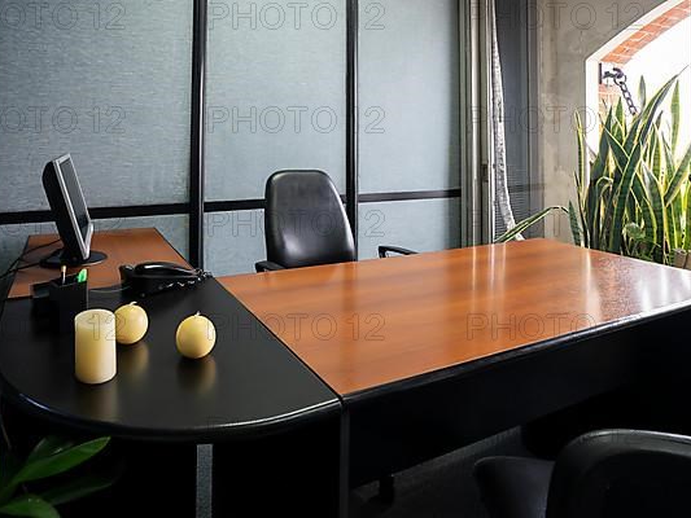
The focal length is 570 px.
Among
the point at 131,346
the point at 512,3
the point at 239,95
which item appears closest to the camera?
the point at 131,346

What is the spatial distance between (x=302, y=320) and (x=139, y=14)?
2200mm

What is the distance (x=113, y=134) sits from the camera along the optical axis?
111 inches

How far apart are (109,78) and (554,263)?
7.38ft

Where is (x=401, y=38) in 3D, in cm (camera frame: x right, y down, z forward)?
(36, -142, 365)

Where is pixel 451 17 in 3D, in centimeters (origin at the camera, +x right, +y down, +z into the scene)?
(72, -164, 385)

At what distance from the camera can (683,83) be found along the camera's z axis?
2.68 metres

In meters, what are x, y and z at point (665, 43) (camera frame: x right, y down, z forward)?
(1.54, -1.04, 2.76)

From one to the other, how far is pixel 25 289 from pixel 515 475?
1413 mm

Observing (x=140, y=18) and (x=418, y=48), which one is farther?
(x=418, y=48)

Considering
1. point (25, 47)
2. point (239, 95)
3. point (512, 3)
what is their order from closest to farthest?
point (25, 47)
point (239, 95)
point (512, 3)

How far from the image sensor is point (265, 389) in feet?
3.23

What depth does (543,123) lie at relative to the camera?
11.6 feet

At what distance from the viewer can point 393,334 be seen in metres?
1.30

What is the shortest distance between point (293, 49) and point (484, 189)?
5.23ft

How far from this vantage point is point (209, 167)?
3.09 m

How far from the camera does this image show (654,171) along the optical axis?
2.77 meters

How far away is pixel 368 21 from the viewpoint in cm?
352

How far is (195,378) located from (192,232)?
2149 millimetres

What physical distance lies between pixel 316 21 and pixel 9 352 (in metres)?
2.79

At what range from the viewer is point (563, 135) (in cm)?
337
